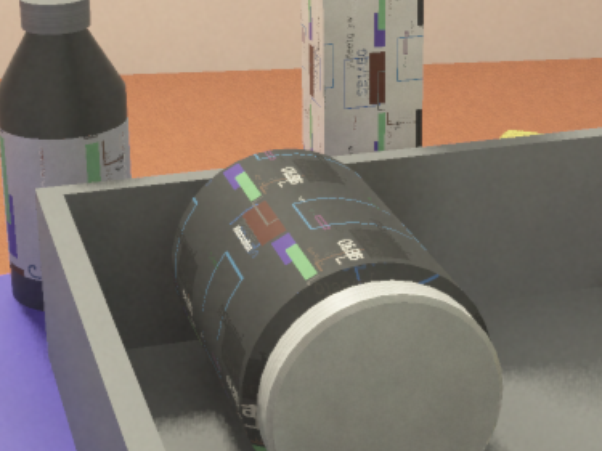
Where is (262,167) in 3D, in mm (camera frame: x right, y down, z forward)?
(-15, -22, 628)

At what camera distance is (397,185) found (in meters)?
0.689

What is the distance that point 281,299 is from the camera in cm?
53.9

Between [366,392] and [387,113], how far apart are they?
10.43 inches

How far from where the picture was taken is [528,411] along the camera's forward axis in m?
0.629

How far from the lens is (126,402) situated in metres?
0.489

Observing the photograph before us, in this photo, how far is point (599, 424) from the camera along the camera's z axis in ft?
2.030

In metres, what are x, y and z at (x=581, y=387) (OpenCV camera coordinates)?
(0.111, 0.064, 0.646)

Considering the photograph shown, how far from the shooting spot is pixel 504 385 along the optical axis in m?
0.648

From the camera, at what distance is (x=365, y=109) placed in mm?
770

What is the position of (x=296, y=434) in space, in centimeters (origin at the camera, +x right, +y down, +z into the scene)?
(-0.2, 6.8, 53.1)

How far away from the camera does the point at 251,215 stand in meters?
0.597

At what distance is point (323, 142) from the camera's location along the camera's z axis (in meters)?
0.772
